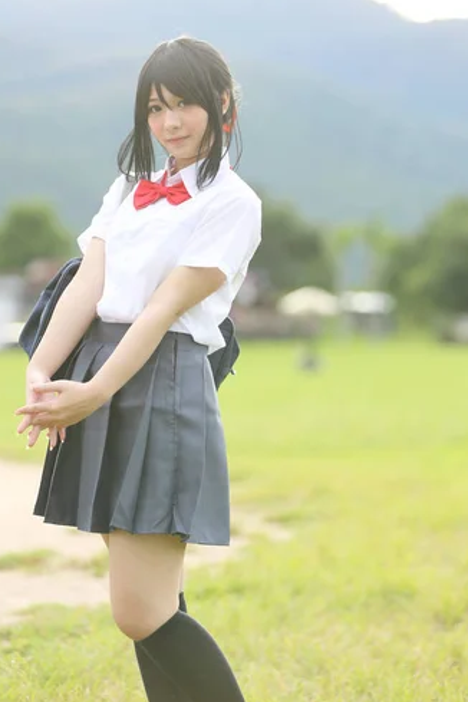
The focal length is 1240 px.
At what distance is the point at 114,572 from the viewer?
2.49 metres

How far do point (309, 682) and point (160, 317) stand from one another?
1.68 meters

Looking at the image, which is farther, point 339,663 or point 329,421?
point 329,421

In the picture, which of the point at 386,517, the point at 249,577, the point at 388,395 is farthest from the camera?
the point at 388,395

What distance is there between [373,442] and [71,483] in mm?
9962

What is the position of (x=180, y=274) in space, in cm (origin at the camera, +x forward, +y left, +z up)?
(245, 11, 15)

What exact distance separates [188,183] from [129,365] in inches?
16.5

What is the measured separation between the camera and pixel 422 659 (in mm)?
4022

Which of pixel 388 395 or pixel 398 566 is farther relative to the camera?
pixel 388 395

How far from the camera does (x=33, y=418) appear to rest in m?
2.45

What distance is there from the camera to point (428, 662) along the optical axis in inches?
157

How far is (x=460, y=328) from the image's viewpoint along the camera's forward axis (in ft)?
197

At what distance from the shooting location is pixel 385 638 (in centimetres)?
435

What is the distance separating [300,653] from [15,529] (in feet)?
9.62

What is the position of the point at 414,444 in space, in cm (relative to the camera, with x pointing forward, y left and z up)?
(1222, -177, -92)

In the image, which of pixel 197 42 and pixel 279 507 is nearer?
pixel 197 42

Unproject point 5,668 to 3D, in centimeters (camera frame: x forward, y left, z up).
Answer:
(367, 67, -93)

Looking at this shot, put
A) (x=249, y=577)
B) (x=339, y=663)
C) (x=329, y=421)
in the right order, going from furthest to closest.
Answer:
(x=329, y=421)
(x=249, y=577)
(x=339, y=663)

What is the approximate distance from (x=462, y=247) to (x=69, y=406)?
6332 centimetres

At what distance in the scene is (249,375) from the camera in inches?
1053

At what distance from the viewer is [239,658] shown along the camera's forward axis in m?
3.99

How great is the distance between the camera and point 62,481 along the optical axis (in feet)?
8.45

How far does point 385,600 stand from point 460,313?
202ft
